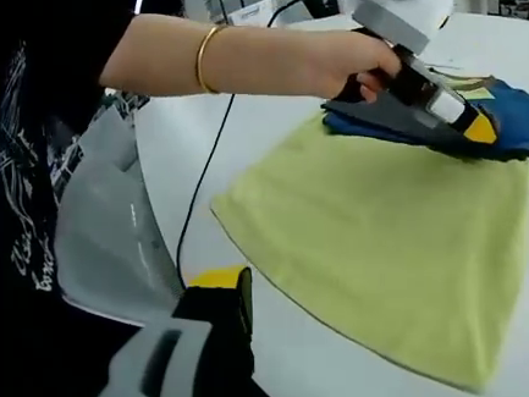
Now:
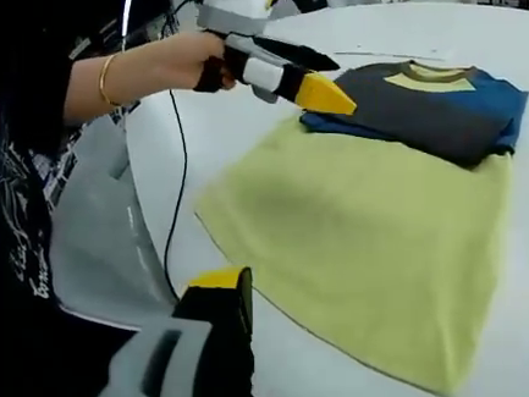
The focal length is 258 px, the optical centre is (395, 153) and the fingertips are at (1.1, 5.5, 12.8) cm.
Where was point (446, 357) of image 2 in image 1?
[477, 354]
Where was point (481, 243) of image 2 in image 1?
[507, 244]
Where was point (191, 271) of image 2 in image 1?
[199, 269]
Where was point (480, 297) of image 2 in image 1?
[508, 296]
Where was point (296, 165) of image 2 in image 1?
[319, 165]
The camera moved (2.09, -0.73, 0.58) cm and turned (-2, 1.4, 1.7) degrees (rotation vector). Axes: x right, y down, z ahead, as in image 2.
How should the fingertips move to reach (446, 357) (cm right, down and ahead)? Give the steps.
Same point in image 1: (477, 354)
Lens distortion: too large to triangulate
Depth by eye ≈ 13.6 cm
Right of the camera ≈ 3.6 cm
Down from the camera ≈ 14.3 cm
From the fingertips = (right, down, depth) - fingertips = (3.6, 14.3, 13.6) - (1.1, 5.5, 12.8) = (2.5, 8.8, 0.8) cm
Between the fingers? no
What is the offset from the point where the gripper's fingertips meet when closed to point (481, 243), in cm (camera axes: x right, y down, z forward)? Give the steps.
Same point in image 1: (507, 244)
Lens distortion: too large to triangulate
Depth by eye ≈ 19.8 cm
Right of the camera ≈ 7.2 cm
Down from the camera ≈ 7.5 cm
From the fingertips = (right, down, depth) - fingertips = (7.2, 7.5, 19.8) - (1.1, 5.5, 12.8) = (6.1, 2.0, 7.0) cm
Between the fingers? no
